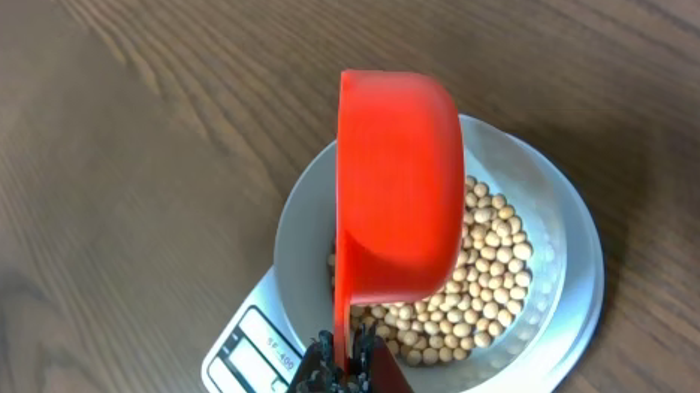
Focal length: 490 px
What is the distance between the camera and the surface at (412, 192) in inches? Leave out the unit.
3.8
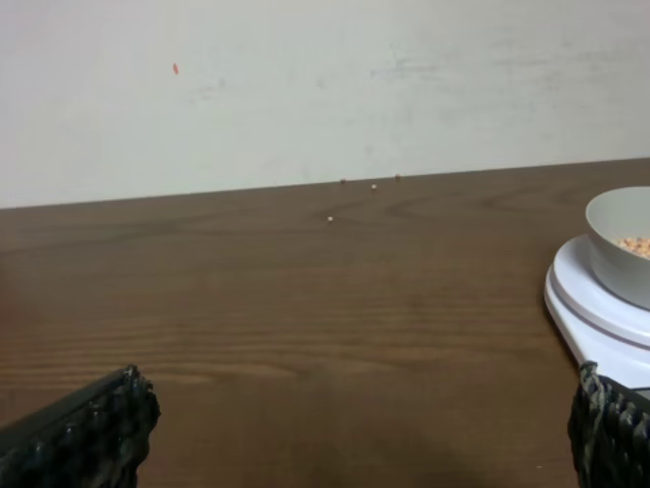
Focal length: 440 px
What is the distance between the camera and the surface at (209, 148) in inches? Leave out the unit.
23.7
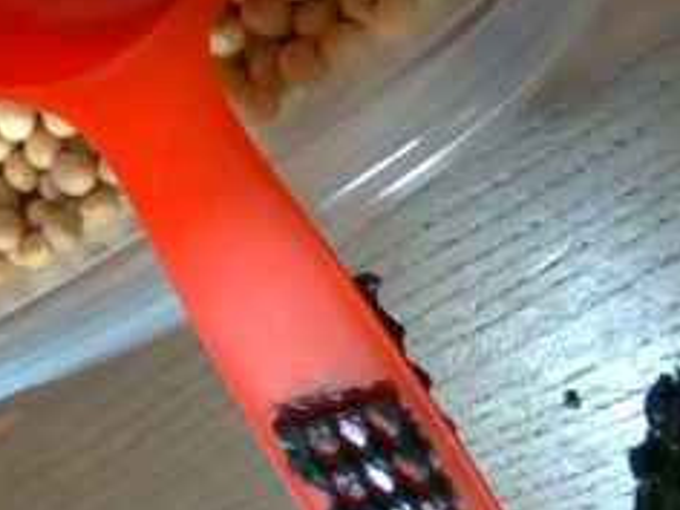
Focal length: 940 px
What is the distance between the camera and the surface at (511, 266) in inches? Leave out the unit.
7.3
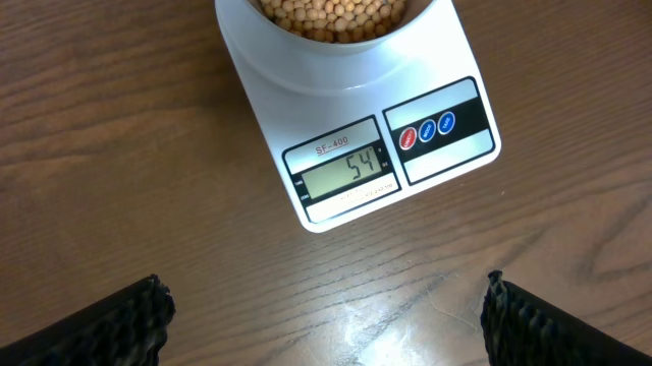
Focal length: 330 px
What is the distance between the camera and the surface at (173, 172) in inches? Leave out the unit.
9.3
